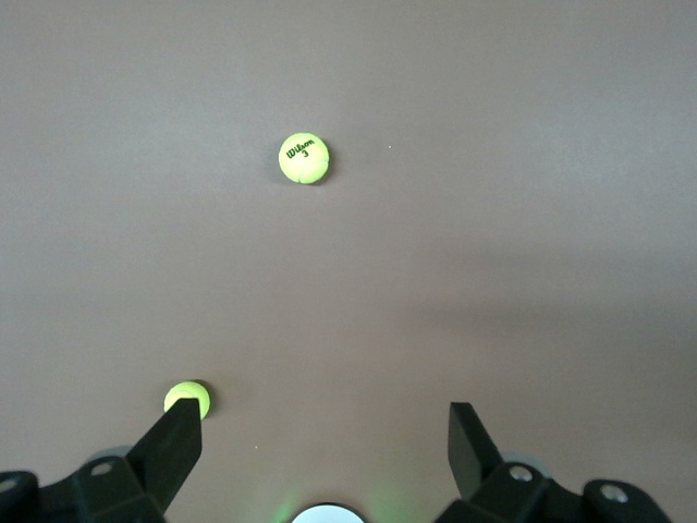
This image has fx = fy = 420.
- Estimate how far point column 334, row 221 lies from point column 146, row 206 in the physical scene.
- about 0.29 meters
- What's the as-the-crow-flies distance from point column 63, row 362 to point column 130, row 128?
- about 0.40 meters
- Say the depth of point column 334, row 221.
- about 0.63 meters
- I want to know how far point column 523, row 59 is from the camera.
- about 0.59 meters
